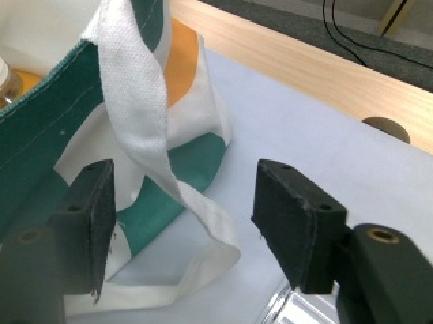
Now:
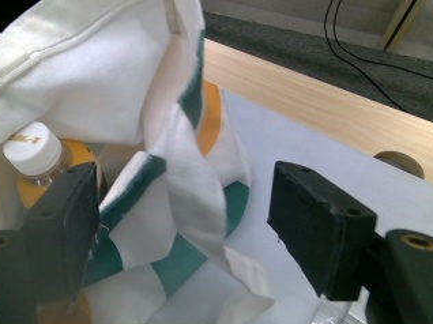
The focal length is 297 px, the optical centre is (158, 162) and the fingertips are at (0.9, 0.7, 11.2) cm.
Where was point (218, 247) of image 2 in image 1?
[161, 162]
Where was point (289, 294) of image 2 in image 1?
[259, 255]
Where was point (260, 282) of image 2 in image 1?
[225, 230]
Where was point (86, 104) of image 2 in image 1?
[40, 26]
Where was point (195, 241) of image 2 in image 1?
[136, 153]
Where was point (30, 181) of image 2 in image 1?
out of view
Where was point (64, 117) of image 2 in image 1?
[15, 42]
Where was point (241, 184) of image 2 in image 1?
[216, 136]
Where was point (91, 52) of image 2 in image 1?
out of view
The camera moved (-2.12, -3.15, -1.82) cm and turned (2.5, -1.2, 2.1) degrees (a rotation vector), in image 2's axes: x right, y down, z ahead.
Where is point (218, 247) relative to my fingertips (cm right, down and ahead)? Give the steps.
Same point in image 1: (161, 162)
Lens distortion: small
Corrected for the turn = (161, 162) rotated by (-2.5, 1.2, -2.1) degrees = (167, 175)
Shift in y = 175 - 247 = -72 px
Pixels from centre = 175 - 162 = 13 px
Depth = (focal length * move down - pixels from centre * move ahead) / shift = (297 * (-3.15) - 13 * (-1.82)) / (-72) = (-935.55 - (-23.66)) / (-72) = -911.89 / (-72) = 12.7 cm
Right of the camera = (x - centre x) * depth / focal length = (218 - 158) * 12.7 / 297 = 2.6 cm
Down from the camera = (y - centre y) * depth / focal length = (247 - 162) * 12.7 / 297 = 3.6 cm
From the fingertips = (right, down, depth) - fingertips = (2.6, 3.6, 12.7) - (0.9, 0.7, 11.2) = (1.7, 2.9, 1.5) cm
If I closed now, would that point be between the fingertips? no
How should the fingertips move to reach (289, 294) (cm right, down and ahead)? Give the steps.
Same point in image 1: (259, 255)
Lens distortion: small
Corrected for the turn = (259, 255) rotated by (-2.5, 1.2, -2.1) degrees = (271, 266)
Shift in y = 266 - 294 = -28 px
Pixels from centre = 266 - 162 = 104 px
Depth = (focal length * move down - pixels from centre * move ahead) / shift = (297 * (-3.15) - 104 * (-1.82)) / (-28) = (-935.55 - (-189.28)) / (-28) = -746.27 / (-28) = 26.7 cm
Right of the camera = (x - centre x) * depth / focal length = (289 - 158) * 26.7 / 297 = 11.8 cm
Down from the camera = (y - centre y) * depth / focal length = (294 - 162) * 26.7 / 297 = 11.9 cm
From the fingertips = (right, down, depth) - fingertips = (11.8, 11.9, 26.7) - (0.9, 0.7, 11.2) = (10.9, 11.2, 15.5) cm
If I closed now, would that point be between the fingertips? no
